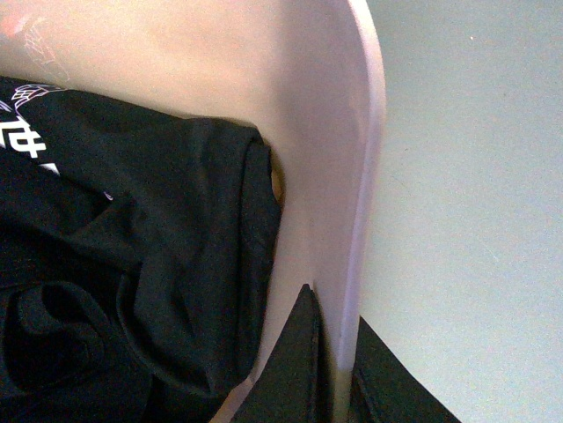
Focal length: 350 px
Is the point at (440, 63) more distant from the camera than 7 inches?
Yep

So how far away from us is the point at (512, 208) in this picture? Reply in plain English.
The camera depth at the point at (512, 208) is 14 inches.

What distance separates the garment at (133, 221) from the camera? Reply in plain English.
The garment at (133, 221) sits 8 inches from the camera.

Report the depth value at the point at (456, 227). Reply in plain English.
The camera sees the point at (456, 227) at a depth of 14 inches.

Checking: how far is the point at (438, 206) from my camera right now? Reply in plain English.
From the viewpoint of this photo, the point at (438, 206) is 14 inches away.

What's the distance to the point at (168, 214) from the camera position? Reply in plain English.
The distance from the camera to the point at (168, 214) is 8 inches.

